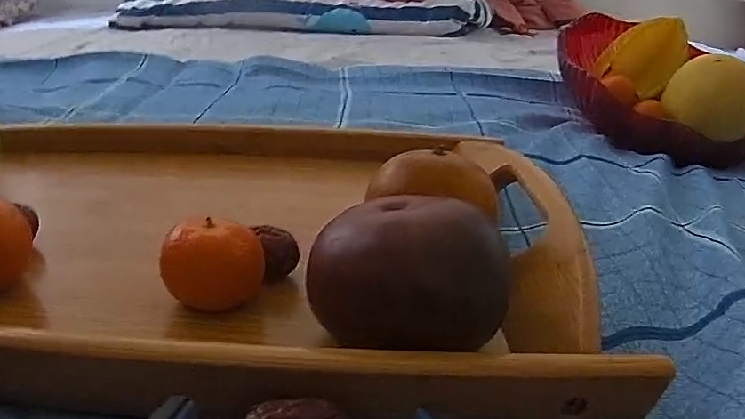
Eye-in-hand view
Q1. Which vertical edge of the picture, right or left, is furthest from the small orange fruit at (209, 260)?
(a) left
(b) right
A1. (b) right

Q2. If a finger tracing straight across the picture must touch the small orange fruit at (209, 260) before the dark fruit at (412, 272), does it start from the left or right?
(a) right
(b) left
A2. (b) left

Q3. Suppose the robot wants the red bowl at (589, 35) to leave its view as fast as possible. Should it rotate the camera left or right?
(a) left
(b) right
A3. (a) left

